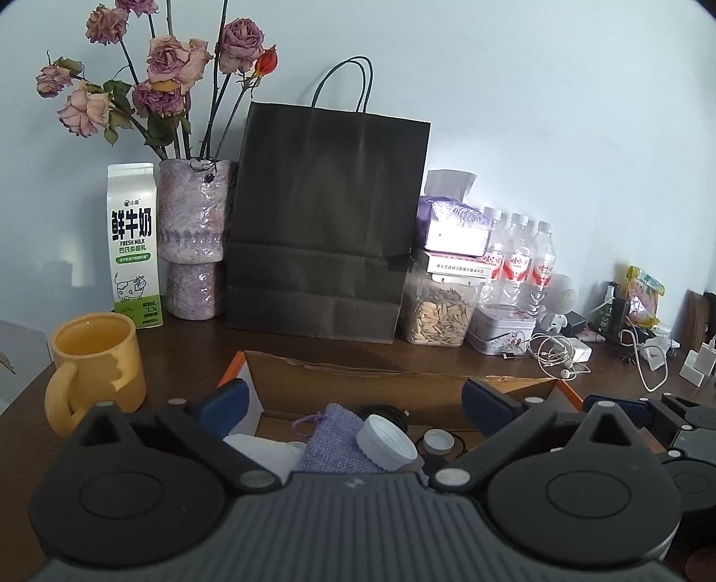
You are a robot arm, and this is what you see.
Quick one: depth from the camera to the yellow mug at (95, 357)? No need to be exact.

22 centimeters.

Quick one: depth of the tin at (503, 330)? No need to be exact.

50 centimeters.

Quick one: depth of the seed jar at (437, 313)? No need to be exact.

49 centimeters.

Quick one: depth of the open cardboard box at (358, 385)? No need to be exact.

30 centimeters.

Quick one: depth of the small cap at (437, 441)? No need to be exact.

29 centimeters.

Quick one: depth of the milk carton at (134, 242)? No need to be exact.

37 centimeters.

